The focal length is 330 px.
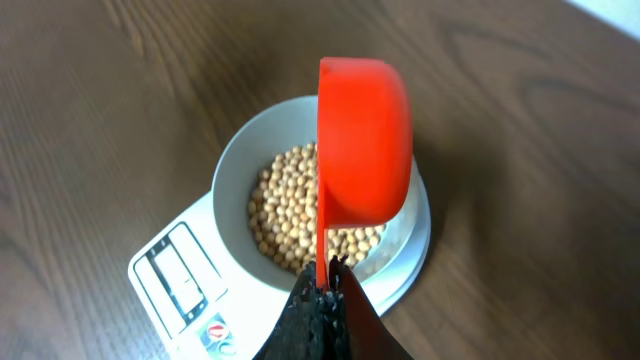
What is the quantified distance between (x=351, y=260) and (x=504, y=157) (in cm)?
16.2

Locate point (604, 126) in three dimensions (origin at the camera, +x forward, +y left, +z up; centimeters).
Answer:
(26.7, -23.9, 4.3)

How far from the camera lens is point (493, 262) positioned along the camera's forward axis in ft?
0.786

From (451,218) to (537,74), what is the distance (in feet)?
0.529

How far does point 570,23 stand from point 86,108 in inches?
19.29

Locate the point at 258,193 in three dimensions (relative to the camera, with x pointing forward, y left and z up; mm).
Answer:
(224, 40, -10)

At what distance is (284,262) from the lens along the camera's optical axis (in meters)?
0.206

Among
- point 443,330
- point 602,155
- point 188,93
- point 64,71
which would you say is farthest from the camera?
point 64,71

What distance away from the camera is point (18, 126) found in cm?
33.9

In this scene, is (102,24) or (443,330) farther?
(102,24)

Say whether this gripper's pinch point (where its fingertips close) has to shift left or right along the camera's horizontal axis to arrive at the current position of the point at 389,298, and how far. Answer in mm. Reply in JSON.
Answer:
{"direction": "right", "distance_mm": 48}

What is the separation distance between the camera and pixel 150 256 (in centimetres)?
25.3

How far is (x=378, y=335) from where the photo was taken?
61 millimetres

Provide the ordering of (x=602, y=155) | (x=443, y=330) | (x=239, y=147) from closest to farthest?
(x=239, y=147) < (x=443, y=330) < (x=602, y=155)

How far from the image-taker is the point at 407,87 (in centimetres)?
30.2

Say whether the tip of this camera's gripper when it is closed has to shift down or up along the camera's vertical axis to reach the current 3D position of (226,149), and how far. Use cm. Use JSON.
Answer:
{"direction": "up", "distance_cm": 5.3}

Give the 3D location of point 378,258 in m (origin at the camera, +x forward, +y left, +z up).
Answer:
(0.187, -0.035, -0.046)

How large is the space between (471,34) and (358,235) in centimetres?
24.0

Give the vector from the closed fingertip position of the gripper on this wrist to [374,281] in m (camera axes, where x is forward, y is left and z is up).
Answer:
(0.114, -0.037, -0.032)

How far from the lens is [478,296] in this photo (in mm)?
233

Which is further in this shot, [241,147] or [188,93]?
[188,93]

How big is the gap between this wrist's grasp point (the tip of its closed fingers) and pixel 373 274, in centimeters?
7.9

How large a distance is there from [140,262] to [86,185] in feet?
0.364

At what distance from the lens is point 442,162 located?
0.891 ft

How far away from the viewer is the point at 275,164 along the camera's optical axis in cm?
23.0

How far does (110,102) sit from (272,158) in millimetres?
221

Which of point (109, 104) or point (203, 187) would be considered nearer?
point (203, 187)
